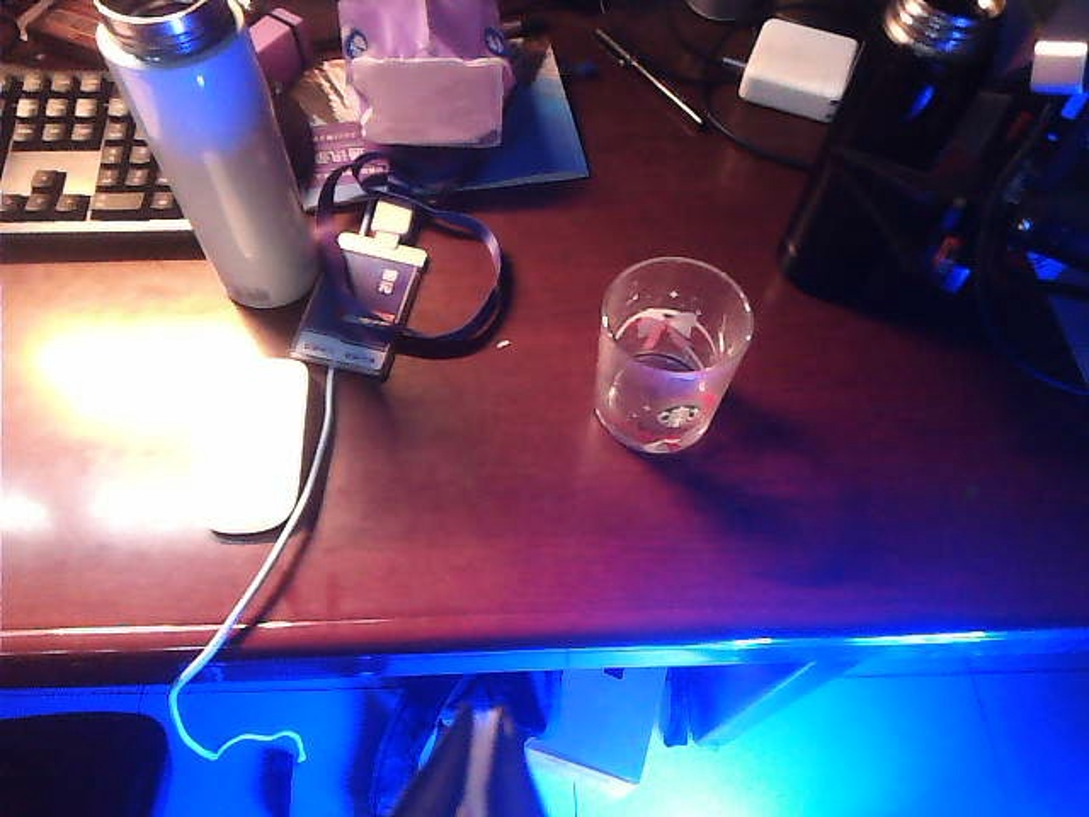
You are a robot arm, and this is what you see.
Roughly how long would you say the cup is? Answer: 4.5 in
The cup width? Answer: 3.0 in
